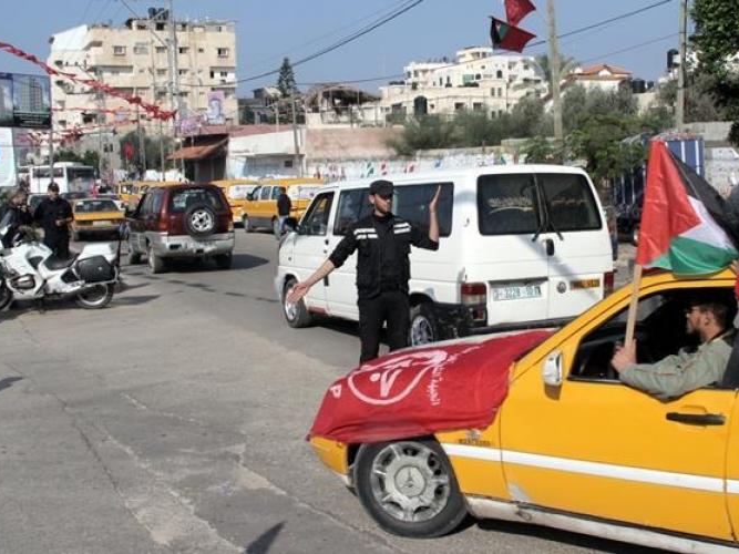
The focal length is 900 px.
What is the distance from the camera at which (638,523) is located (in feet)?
13.2

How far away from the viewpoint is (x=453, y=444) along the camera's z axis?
4.54 metres

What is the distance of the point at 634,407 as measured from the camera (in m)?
4.03

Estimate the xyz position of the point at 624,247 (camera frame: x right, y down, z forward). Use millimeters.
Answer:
(5976, -688, 21093)

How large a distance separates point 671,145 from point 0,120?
1525 centimetres

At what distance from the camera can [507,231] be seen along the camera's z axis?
8.80 m

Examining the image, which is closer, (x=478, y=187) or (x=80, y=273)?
(x=478, y=187)

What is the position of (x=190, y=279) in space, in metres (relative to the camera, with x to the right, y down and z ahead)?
(-3.83, 0.06, 19.27)

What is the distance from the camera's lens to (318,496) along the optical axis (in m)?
5.57

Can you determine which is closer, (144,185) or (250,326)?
(250,326)

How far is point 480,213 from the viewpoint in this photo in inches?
344

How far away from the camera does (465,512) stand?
468 cm

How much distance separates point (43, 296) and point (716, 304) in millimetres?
12624

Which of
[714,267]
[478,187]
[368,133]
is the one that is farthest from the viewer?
[368,133]

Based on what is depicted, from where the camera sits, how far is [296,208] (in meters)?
31.7

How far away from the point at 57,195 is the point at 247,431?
10678 mm

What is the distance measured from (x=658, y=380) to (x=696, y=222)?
730 mm

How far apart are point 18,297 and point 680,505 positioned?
12.9 m

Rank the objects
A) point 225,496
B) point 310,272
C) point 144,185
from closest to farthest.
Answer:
point 225,496 < point 310,272 < point 144,185

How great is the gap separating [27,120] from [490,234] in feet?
52.2

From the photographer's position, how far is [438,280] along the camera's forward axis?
895cm

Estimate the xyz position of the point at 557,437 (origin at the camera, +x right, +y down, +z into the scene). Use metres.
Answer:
(0.88, 0.75, 4.22)

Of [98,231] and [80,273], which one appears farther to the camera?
[98,231]
